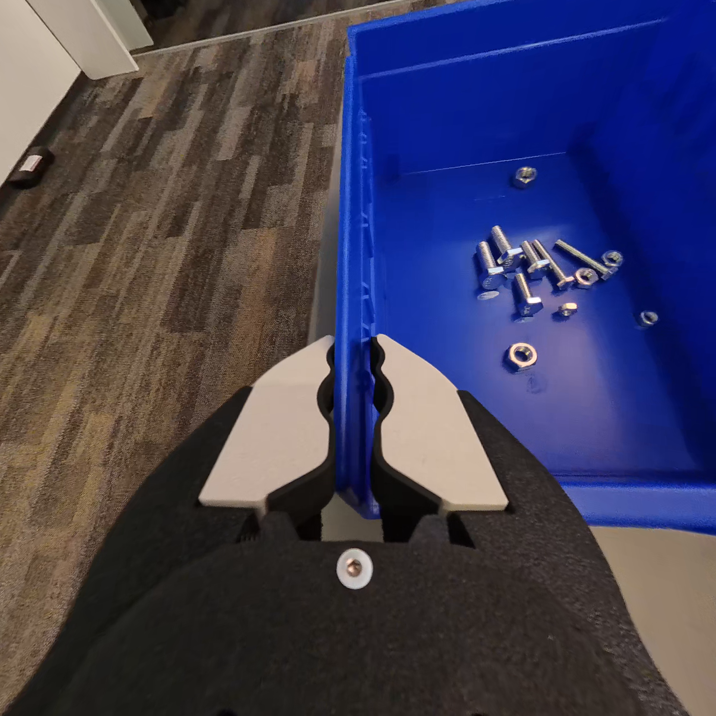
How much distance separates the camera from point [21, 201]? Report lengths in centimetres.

172.7 centimetres.

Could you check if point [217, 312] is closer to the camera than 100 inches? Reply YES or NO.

YES.

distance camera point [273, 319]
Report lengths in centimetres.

113.0 centimetres.

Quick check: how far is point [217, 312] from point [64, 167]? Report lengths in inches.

64.7 inches.

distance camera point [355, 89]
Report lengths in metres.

0.189 metres.

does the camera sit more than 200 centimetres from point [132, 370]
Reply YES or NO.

NO.

